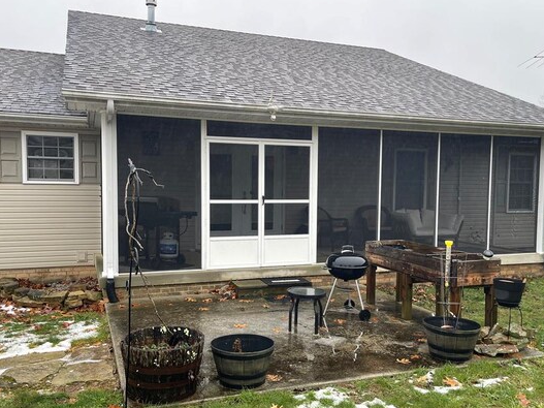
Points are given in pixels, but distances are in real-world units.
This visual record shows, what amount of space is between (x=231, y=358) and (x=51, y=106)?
21.4 ft

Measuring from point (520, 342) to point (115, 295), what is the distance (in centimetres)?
511

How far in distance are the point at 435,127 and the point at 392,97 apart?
1001 millimetres

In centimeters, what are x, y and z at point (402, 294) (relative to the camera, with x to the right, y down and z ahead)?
(172, 121, 624)

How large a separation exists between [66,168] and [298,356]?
19.9ft

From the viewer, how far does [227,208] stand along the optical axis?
730cm

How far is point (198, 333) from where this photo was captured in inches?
155

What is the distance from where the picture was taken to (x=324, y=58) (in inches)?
438

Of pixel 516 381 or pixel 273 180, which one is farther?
pixel 273 180

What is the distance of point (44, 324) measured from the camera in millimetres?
6011

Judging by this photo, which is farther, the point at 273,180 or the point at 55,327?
the point at 273,180

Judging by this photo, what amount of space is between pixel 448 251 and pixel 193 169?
3.79 m

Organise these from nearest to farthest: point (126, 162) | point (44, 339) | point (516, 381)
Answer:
point (516, 381) < point (44, 339) < point (126, 162)

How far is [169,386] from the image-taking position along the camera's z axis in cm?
354

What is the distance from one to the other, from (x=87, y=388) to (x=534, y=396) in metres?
3.76

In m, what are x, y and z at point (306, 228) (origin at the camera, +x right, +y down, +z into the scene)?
(0.57, 0.42, 7.88)

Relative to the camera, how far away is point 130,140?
673cm

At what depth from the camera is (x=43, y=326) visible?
5910 mm

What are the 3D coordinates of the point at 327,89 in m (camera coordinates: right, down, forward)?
(1.00, -2.07, 8.59)

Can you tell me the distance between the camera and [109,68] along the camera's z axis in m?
7.10

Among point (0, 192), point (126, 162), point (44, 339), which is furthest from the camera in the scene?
point (0, 192)

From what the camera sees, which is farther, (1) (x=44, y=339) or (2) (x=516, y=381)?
(1) (x=44, y=339)

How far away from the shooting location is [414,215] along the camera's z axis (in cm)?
853
